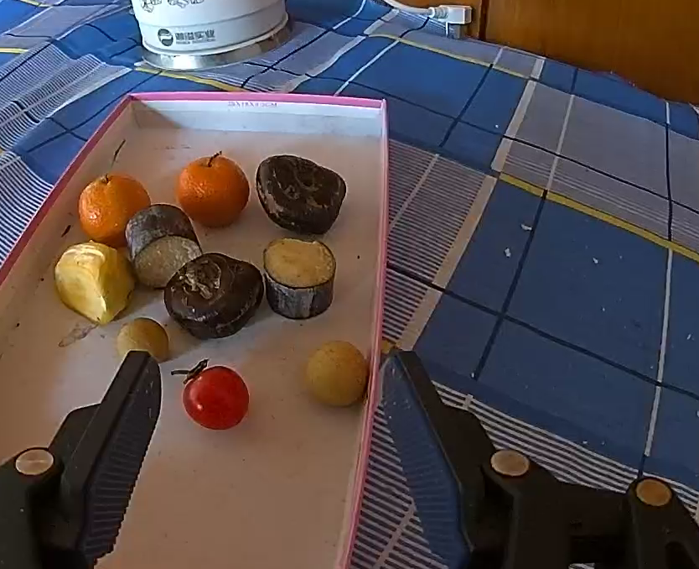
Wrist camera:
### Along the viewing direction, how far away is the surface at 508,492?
It's 75 millimeters away.

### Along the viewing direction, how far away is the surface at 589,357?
It's 244 millimeters away.

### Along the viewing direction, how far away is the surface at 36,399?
It's 208 millimeters away.

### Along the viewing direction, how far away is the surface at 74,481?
It's 69 millimeters away.

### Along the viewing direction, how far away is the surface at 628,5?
It's 399 millimeters away.

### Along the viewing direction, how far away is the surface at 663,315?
It's 262 millimeters away.

